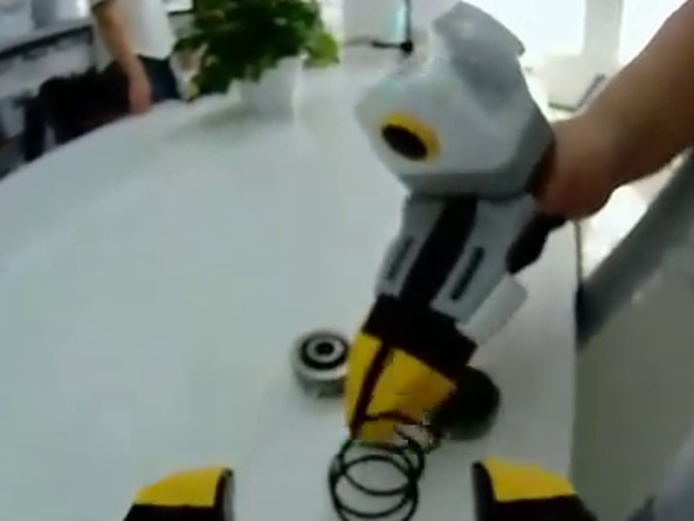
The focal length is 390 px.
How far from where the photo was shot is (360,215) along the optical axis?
40.9cm

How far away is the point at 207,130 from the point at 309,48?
27.3 cm

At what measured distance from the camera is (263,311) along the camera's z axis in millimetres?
290

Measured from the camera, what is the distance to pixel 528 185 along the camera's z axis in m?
0.168

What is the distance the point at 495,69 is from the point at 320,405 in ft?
0.648

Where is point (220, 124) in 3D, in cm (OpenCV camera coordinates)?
(-27.8, -30.4, 80.4)

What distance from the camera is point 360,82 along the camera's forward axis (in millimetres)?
1178

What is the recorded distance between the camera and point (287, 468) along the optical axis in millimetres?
185

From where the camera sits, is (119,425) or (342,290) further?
(342,290)

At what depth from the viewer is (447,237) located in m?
0.189

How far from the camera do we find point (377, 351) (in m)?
0.179

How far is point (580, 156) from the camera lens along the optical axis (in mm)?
181

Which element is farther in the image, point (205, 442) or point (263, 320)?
point (263, 320)

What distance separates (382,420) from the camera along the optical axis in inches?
6.49

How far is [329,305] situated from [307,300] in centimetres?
1.9

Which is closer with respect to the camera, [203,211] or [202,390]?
[202,390]

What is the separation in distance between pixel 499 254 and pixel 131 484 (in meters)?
0.225

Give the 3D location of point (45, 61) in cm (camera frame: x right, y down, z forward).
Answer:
(-174.4, -120.2, 156.1)

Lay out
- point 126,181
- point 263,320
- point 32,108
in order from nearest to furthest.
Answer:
point 263,320 < point 126,181 < point 32,108

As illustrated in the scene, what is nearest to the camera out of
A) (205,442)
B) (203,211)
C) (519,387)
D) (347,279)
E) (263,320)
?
(205,442)

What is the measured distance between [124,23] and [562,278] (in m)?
1.354

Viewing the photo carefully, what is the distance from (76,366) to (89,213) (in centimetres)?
31.8

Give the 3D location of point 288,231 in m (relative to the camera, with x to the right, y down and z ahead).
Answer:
(-0.058, -0.029, 0.388)
